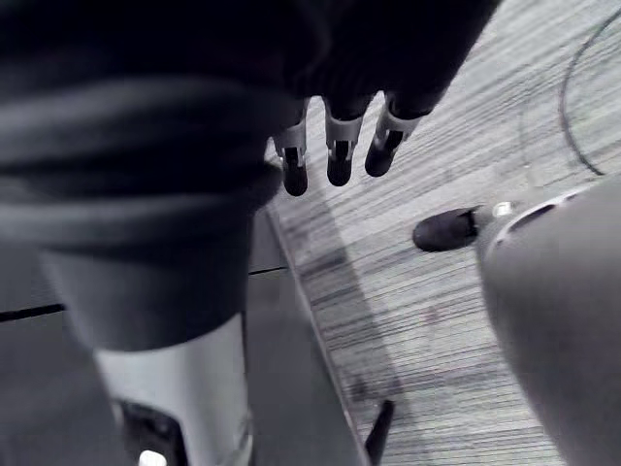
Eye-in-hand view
the spot at pixel (520, 288) depth estimate = 10.4 cm
depth of the spot at pixel (158, 408) = 6.6 cm
the spot at pixel (483, 407) to the spot at pixel (442, 69) depth separation = 47.2 cm
the spot at pixel (158, 408) to the spot at pixel (442, 69) straight line = 11.3 cm
the spot at pixel (411, 323) distance from lens = 61.6 cm
measured distance the spot at pixel (520, 288) to the spot at pixel (473, 93) = 58.4 cm
viewer distance to the spot at pixel (403, 296) = 62.5 cm
the spot at pixel (473, 93) depth value = 54.6 cm
